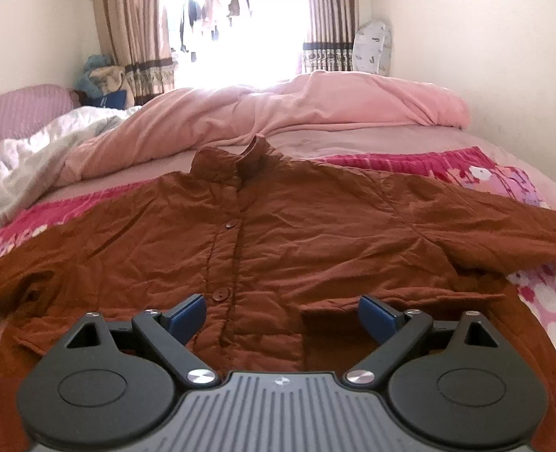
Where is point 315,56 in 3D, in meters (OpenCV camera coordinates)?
(0.330, -1.526, 2.098)

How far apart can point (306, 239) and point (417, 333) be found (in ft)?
0.712

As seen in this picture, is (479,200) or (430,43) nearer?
(479,200)

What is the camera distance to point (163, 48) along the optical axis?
1.797 meters

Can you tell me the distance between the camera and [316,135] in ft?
2.243

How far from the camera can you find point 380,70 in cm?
199.0

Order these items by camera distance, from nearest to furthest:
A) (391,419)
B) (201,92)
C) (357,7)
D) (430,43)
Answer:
(391,419) → (201,92) → (430,43) → (357,7)

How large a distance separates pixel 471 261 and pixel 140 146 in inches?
29.91

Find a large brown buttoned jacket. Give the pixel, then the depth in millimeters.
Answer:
(280, 238), 298 millimeters

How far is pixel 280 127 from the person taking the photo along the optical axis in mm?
737

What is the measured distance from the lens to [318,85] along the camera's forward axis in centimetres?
80.4

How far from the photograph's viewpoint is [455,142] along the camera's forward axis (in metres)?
0.640

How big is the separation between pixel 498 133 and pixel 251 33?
8.337 feet

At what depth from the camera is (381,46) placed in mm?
1858

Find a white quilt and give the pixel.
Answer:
[33, 150]

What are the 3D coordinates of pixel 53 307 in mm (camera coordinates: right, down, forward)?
(-243, 86, 210)

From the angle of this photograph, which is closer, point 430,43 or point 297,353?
point 297,353

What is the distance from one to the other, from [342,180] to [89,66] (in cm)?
273.1

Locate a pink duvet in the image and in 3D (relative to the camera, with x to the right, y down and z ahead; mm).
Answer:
(317, 103), at (118, -373, 768)

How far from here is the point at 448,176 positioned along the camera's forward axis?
0.413 metres
